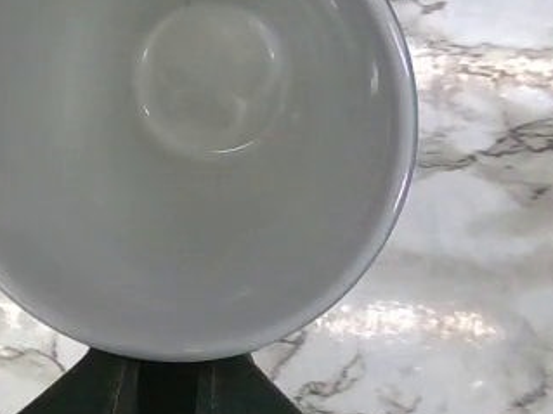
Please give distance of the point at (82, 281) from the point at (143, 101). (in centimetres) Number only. 3.7
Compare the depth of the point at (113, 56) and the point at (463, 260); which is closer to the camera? point at (113, 56)
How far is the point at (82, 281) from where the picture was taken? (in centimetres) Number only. 10.5
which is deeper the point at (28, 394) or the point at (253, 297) point at (28, 394)
